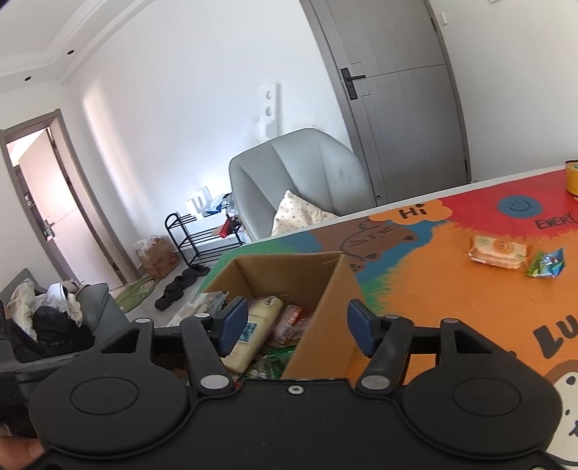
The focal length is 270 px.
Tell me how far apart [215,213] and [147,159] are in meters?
0.899

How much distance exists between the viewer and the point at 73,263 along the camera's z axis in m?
2.491

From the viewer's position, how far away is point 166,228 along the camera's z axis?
87.22 inches

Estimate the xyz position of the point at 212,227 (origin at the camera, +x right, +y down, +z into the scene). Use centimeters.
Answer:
(-64.1, -6.1, 224.6)

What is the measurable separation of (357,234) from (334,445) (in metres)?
0.477

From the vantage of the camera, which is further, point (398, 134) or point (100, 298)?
point (398, 134)

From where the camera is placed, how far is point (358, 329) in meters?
0.105

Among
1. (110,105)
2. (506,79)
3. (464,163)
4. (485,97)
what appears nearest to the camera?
(506,79)

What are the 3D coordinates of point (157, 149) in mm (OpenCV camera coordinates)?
(-1122, -727, 2058)

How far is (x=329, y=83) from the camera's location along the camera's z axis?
1641 mm

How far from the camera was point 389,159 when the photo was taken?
1.832 m

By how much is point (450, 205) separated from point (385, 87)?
1508 mm

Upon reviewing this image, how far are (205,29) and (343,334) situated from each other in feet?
7.092

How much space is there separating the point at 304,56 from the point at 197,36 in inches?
32.59

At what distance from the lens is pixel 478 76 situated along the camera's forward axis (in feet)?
3.597

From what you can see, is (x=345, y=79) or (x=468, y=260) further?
(x=345, y=79)

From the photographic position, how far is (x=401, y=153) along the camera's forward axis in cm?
179.6

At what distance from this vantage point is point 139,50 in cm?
162.2

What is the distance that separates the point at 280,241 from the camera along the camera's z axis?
581mm

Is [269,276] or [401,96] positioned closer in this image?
[269,276]

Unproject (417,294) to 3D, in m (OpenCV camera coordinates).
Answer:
(0.164, 0.075, 0.317)

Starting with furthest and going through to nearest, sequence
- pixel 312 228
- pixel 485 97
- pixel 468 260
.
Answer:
pixel 485 97
pixel 312 228
pixel 468 260

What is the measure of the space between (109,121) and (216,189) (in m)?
1.277
